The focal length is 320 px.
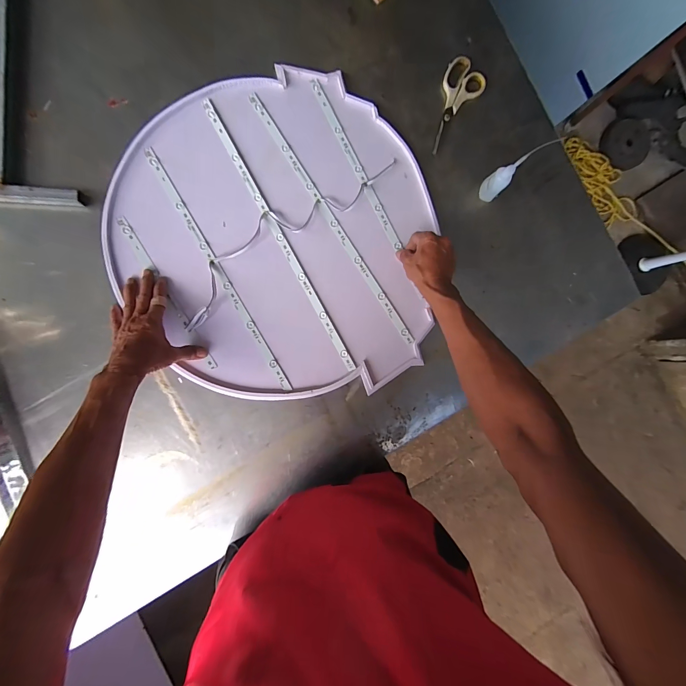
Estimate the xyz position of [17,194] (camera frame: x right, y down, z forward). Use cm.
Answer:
(-50.2, -22.9, 49.4)

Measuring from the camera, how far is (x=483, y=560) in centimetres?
145.9

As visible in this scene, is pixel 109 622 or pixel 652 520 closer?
pixel 109 622

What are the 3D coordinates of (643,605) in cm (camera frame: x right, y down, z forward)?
(16.8, 14.7, 18.0)

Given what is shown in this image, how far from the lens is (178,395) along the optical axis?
1.783ft

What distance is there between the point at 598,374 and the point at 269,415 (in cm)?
160.7

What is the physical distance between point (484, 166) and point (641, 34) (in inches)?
42.83

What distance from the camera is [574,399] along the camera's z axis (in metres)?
1.507

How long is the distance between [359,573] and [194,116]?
2.261 ft

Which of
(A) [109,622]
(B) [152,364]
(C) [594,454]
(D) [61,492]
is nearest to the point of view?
(D) [61,492]

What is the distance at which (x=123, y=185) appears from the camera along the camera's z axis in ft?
1.717

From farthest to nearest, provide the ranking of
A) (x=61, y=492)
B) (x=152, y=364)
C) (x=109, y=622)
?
(x=109, y=622) → (x=152, y=364) → (x=61, y=492)

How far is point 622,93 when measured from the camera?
1576mm

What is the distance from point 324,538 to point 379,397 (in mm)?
288

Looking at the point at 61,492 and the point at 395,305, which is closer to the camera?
the point at 61,492

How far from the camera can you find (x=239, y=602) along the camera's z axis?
32.3 centimetres

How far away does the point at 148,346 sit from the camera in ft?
1.515

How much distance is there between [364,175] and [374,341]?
300 millimetres

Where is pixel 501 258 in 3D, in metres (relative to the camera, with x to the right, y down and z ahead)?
(0.310, -0.165, 0.627)

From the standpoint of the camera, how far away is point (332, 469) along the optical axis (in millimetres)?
575

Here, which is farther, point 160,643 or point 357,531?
point 160,643

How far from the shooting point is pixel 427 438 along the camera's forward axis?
1.396 m

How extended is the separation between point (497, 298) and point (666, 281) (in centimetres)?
155.7
